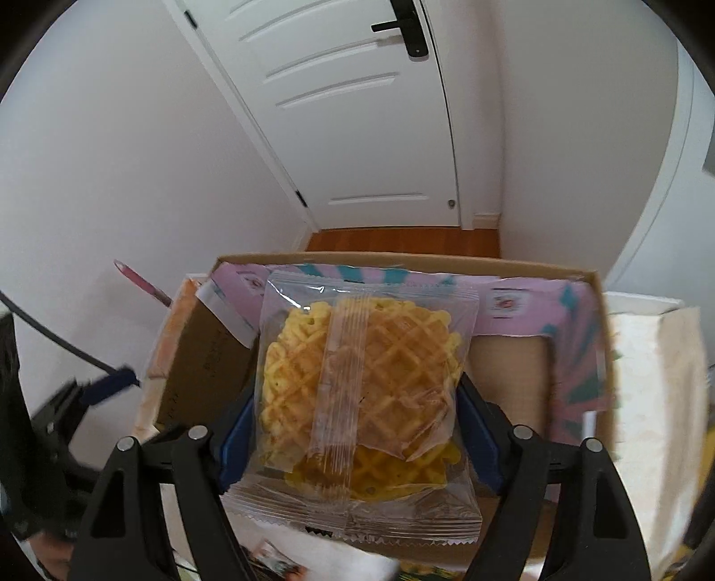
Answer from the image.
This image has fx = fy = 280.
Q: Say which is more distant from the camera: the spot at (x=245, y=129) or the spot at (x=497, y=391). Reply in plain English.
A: Of the pair the spot at (x=245, y=129) and the spot at (x=497, y=391), the one farther out is the spot at (x=245, y=129).
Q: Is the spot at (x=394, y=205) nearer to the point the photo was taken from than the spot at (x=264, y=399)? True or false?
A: false
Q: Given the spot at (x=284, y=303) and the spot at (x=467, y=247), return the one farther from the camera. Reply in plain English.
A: Between the spot at (x=467, y=247) and the spot at (x=284, y=303), the one that lies farther from the camera is the spot at (x=467, y=247).
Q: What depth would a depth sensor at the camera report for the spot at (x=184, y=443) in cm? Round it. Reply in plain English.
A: The scene depth at the spot at (x=184, y=443) is 6 cm.
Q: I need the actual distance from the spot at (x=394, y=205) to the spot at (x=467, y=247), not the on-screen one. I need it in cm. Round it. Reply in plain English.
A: The spot at (x=394, y=205) and the spot at (x=467, y=247) sit about 38 cm from each other.
